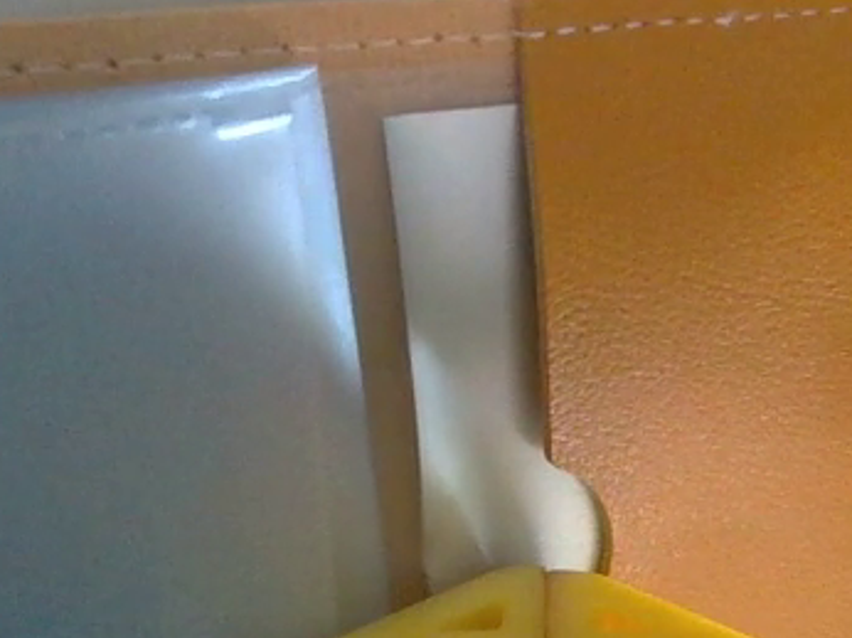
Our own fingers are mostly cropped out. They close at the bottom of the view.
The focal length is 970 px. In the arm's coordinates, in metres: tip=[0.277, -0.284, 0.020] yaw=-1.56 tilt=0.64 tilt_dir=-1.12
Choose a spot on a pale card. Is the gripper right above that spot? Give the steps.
Pale card: at (464, 284)
Going straight down, the gripper lands at: (525, 603)
Offset right in the picture ≈ -0.007 m
Offset up in the picture ≈ 0.033 m
Picture right, in the arm's axes = (cos(yaw), sin(yaw)) = (cos(-1.56), sin(-1.56)) = (0.011, -1.000)
Picture up, in the arm's axes = (-sin(yaw), cos(yaw)) = (1.000, 0.011)
Move = offset right × picture right + offset up × picture up = -0.007 × (0.011, -1.000) + 0.033 × (1.000, 0.011) = (0.033, 0.007) m
Target = tip + move = (0.277, -0.284) + (0.033, 0.007) = (0.310, -0.277) m
Distance to move = √(0.033² + 0.007²) = 0.034 m
Lined up (within 0.02 m)? 0.034 ≥ 0.02, so no
